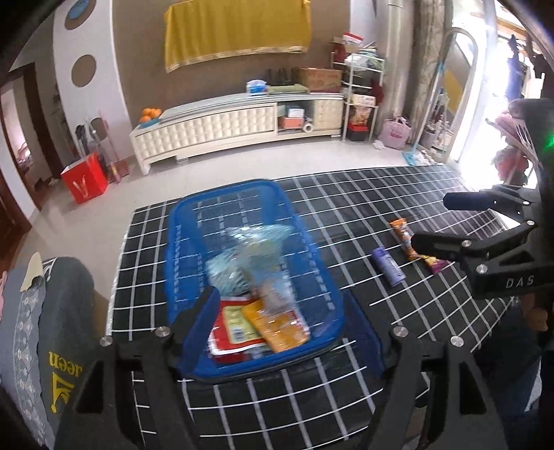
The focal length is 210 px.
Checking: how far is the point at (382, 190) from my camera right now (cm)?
Close to 52.1 cm.
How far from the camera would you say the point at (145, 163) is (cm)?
Roughly 134.7 cm.
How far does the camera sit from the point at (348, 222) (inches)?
Around 17.3 in.
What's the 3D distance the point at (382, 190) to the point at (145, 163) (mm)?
1611 mm or so.
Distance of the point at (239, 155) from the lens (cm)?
About 148.8 cm from the camera.
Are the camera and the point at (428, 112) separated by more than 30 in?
Yes.
